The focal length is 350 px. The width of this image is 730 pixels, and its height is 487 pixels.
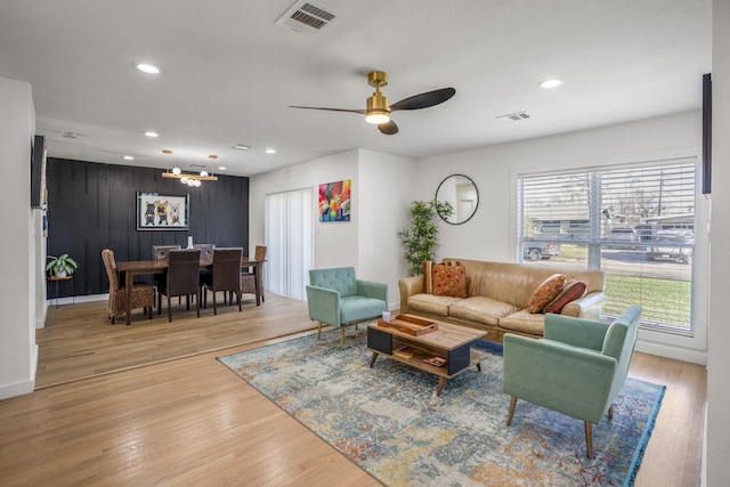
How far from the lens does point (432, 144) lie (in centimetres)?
503

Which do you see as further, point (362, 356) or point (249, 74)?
point (362, 356)

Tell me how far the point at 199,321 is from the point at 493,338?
406 centimetres

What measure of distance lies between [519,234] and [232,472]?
170 inches

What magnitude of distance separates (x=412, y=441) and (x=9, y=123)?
12.9 feet

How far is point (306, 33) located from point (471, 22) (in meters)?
1.00

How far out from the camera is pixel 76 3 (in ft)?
6.29

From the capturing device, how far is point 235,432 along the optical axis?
2.36m

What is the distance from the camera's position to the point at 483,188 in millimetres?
5191

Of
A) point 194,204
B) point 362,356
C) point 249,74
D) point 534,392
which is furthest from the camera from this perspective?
point 194,204

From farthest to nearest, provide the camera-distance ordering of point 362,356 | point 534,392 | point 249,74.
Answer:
point 362,356 → point 249,74 → point 534,392

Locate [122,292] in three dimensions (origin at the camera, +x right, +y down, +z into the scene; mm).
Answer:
(-3432, 694, 4973)

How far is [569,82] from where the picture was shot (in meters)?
2.90

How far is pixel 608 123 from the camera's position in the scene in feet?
13.1

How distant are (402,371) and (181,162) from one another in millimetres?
5763

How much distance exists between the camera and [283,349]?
13.0ft

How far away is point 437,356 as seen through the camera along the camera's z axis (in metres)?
3.16

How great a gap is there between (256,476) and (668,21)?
11.5 ft

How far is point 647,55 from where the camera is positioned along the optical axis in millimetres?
2432

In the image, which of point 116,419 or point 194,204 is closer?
point 116,419

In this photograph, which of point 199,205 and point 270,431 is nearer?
point 270,431

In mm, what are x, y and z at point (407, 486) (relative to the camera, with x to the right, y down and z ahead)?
(228, 1292, 1868)

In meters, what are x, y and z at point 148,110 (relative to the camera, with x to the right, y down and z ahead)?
(-2.25, -1.39, 3.66)
